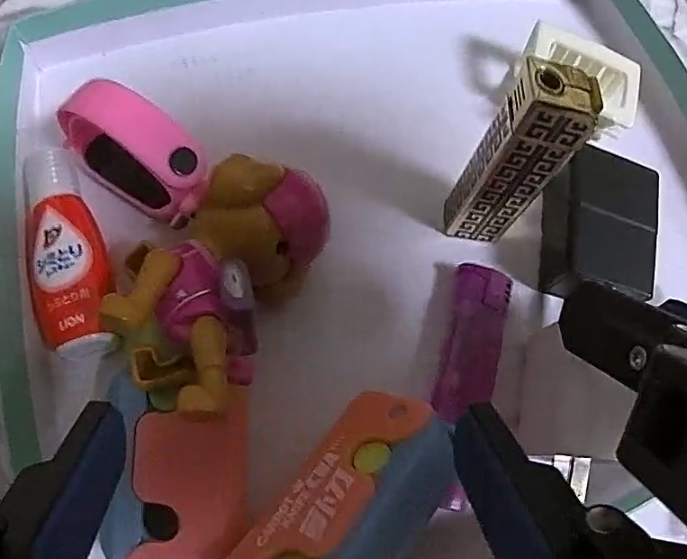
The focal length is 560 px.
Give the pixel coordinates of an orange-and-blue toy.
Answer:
(280, 513)

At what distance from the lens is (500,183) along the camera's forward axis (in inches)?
6.27

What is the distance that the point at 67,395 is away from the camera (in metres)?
0.160

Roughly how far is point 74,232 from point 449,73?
0.163m

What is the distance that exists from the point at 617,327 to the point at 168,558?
12.7cm

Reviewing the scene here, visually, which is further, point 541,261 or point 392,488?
point 541,261

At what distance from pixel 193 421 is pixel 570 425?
0.342 feet

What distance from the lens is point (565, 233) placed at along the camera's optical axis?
0.579 feet

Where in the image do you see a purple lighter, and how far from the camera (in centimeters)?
[469, 342], 17.4 centimeters

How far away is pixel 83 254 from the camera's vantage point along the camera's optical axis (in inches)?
6.21

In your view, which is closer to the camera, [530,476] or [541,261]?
[530,476]

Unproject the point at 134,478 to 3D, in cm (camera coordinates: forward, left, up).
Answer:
(13.8, 5.6, -5.5)

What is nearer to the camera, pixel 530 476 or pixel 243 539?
pixel 530 476

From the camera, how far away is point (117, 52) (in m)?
0.208

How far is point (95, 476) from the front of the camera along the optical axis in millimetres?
88

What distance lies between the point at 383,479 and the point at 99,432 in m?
0.069

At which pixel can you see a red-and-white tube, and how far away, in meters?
(64, 270), 0.154 meters

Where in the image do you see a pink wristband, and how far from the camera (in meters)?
[136,152], 0.141 meters

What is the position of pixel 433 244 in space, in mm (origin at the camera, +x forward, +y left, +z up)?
(195, -32, 12)

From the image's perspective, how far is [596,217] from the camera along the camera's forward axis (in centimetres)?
17.4

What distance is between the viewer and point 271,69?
8.37 inches
